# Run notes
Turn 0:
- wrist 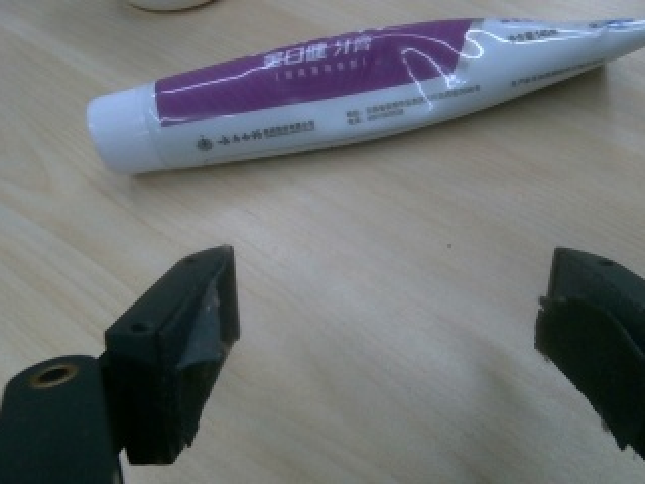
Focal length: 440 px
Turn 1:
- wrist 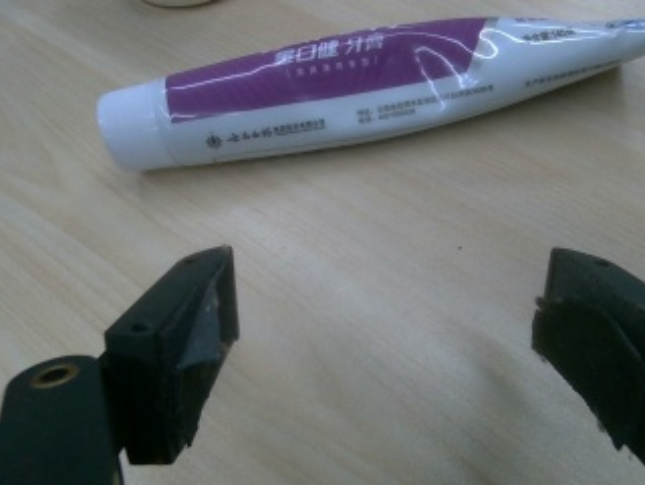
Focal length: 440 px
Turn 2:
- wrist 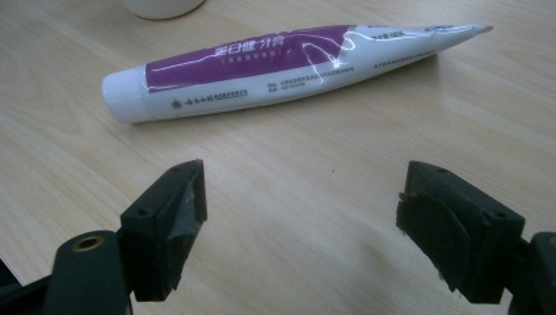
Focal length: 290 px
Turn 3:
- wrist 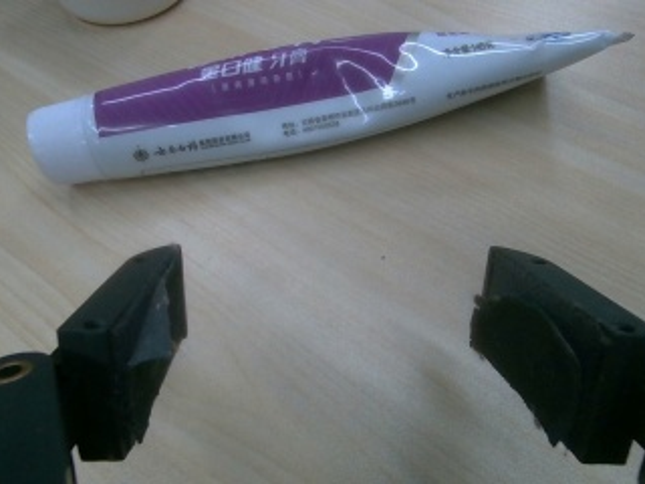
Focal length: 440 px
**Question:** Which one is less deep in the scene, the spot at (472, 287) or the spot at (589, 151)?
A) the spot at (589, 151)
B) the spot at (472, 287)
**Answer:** B) the spot at (472, 287)

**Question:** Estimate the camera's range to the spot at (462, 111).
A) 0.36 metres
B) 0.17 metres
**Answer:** B) 0.17 metres

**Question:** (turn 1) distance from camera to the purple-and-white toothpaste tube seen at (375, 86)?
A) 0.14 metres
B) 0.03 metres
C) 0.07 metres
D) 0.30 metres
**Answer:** A) 0.14 metres

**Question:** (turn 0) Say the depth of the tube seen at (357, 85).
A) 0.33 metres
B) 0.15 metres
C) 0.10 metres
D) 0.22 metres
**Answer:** B) 0.15 metres

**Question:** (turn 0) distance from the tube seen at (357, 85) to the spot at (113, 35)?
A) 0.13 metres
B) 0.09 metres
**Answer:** A) 0.13 metres

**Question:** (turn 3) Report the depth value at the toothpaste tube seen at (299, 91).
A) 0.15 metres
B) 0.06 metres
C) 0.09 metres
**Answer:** A) 0.15 metres

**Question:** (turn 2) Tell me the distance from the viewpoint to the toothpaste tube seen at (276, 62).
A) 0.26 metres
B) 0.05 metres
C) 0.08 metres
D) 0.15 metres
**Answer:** D) 0.15 metres

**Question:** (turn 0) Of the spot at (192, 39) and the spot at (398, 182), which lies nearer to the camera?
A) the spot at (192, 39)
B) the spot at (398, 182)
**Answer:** B) the spot at (398, 182)

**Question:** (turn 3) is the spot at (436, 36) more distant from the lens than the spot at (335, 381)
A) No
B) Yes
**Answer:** B) Yes

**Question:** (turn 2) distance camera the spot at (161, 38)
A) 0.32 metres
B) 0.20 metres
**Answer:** B) 0.20 metres

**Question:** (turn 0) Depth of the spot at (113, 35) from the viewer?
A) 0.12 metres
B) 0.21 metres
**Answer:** B) 0.21 metres

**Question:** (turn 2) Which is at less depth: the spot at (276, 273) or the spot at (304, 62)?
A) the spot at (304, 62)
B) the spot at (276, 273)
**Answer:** B) the spot at (276, 273)

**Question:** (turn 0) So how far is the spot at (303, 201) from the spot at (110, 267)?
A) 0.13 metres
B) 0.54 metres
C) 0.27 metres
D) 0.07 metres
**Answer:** D) 0.07 metres

